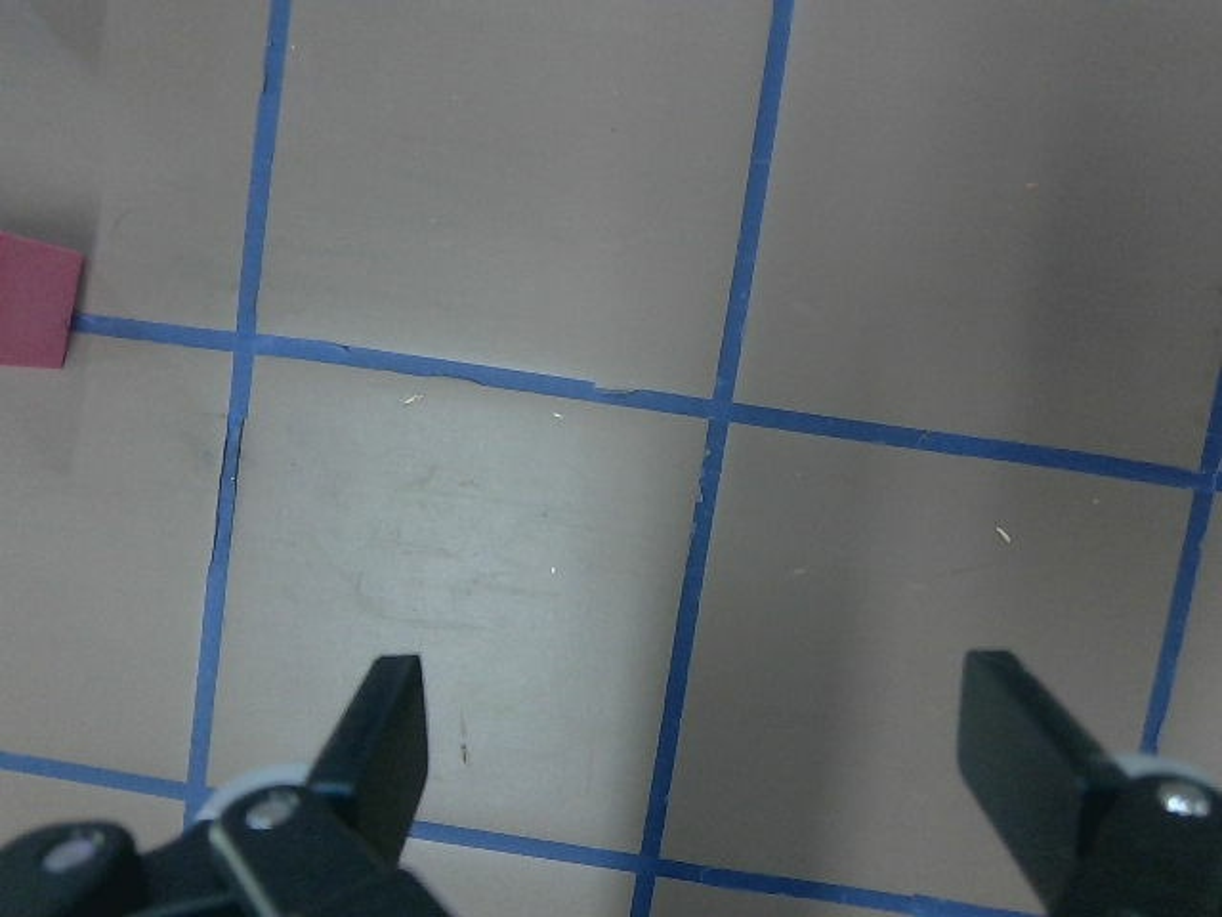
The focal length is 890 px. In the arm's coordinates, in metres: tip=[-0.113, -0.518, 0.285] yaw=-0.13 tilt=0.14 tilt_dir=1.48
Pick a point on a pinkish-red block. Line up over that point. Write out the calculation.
Pinkish-red block: at (41, 276)
Where the gripper would land: (667, 497)
Offset right in the image ≈ -0.293 m
Offset up in the image ≈ 0.112 m
Image right, in the arm's axes = (cos(yaw), sin(yaw)) = (cos(-0.13), sin(-0.13)) = (0.992, -0.130)
Image up, in the arm's axes = (-sin(yaw), cos(yaw)) = (0.130, 0.992)
Move = offset right · image right + offset up · image up = -0.293 · (0.992, -0.130) + 0.112 · (0.130, 0.992) = (-0.276, 0.149) m
Target = tip + move = (-0.113, -0.518) + (-0.276, 0.149) = (-0.389, -0.369) m
Length of the move = √((-0.276)² + 0.149²) = 0.314 m
Lined up before the move (within 0.02 m)? 0.314 ≥ 0.02, so no
